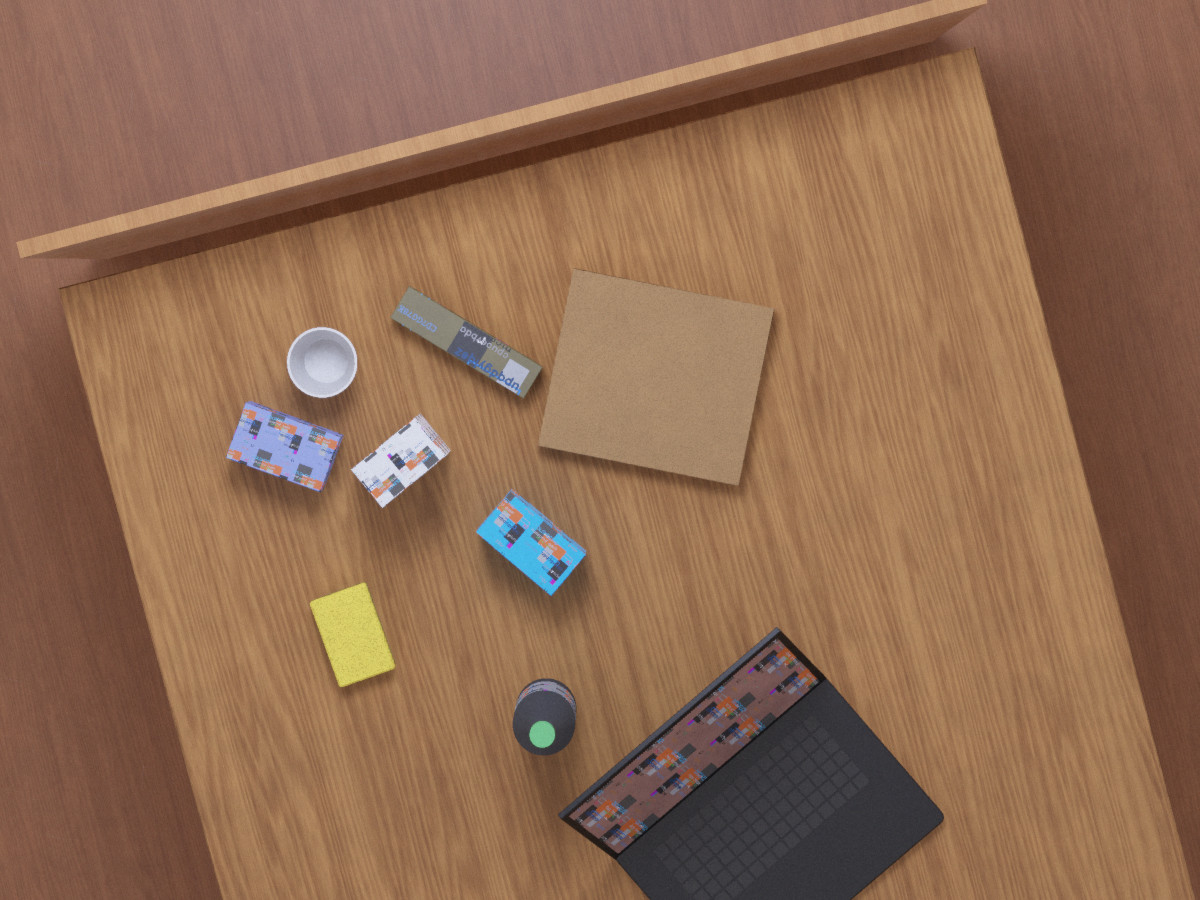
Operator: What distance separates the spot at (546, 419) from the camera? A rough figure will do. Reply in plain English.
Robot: The spot at (546, 419) sits 17 ft from the camera.
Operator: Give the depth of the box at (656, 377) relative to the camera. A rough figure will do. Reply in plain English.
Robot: The box at (656, 377) is at a depth of 17 ft.
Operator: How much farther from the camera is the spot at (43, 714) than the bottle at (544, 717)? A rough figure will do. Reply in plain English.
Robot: From the camera, the spot at (43, 714) is more distant than the bottle at (544, 717) by 3 ft.
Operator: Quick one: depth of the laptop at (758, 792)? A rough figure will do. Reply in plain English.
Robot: Judging by eye, the laptop at (758, 792) is 17 ft from the camera.
